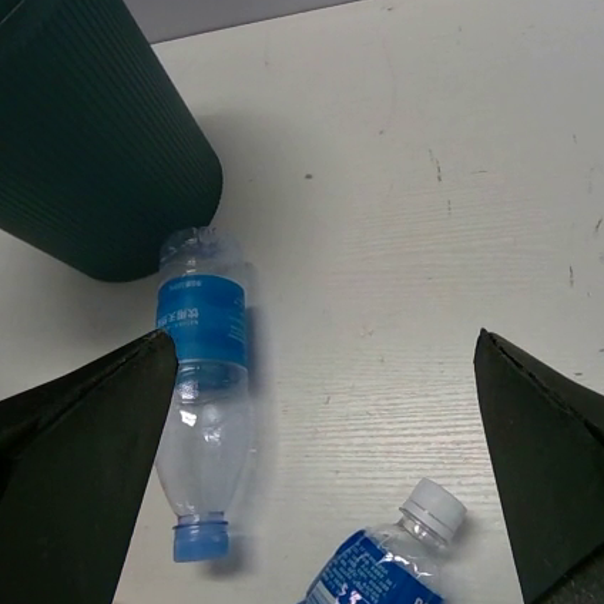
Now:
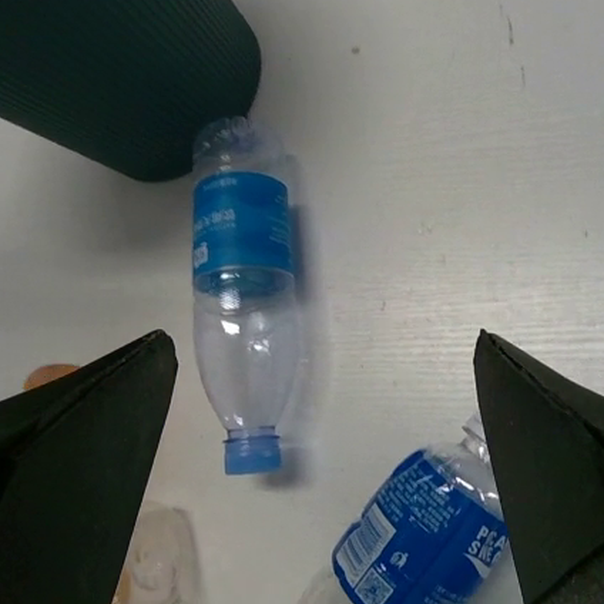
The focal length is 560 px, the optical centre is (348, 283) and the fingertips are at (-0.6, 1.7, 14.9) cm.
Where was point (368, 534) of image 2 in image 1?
out of view
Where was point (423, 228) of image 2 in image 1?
[365, 331]
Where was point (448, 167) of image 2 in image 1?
[386, 279]
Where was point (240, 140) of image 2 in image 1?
[204, 247]
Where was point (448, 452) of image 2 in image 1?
[386, 530]
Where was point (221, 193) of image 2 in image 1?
[186, 293]
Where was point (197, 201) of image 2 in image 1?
[161, 300]
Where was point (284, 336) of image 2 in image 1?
[235, 427]
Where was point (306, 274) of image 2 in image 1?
[258, 370]
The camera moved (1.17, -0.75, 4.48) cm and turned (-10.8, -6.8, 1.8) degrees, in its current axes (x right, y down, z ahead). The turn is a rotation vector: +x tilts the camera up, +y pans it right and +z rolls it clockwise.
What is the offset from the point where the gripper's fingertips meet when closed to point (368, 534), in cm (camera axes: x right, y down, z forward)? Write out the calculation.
In image 1: out of view, so can't triangulate
Depth ≈ 25.6 cm
Right of the camera = (x − centre x) × depth ÷ focal length = (368 − 348) × 25.6 ÷ 560 = 0.9 cm
Down from the camera = (y − centre y) × depth ÷ focal length = (534 − 283) × 25.6 ÷ 560 = 11.5 cm
Offset = (right, down, depth) − fingertips = (0.9, 11.5, 25.6) − (-0.6, 1.7, 14.9) = (1.5, 9.8, 10.7) cm
Between the fingers? no
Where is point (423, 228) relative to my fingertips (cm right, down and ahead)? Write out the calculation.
In image 1: (365, 331)
Lens distortion: small
Without the rotation = (365, 331) rotated by (10.8, 6.8, -1.8) degrees = (432, 223)
Parallax in x = 432 − 423 = 9 px, too small to triangulate
Depth ≈ 35.2 cm
Right of the camera = (x − centre x) × depth ÷ focal length = (423 − 348) × 35.2 ÷ 560 = 4.7 cm
Down from the camera = (y − centre y) × depth ÷ focal length = (228 − 283) × 35.2 ÷ 560 = -3.5 cm
Offset = (right, down, depth) − fingertips = (4.7, -3.5, 35.2) − (-0.6, 1.7, 14.9) = (5.3, -5.2, 20.3) cm
Between the fingers? no
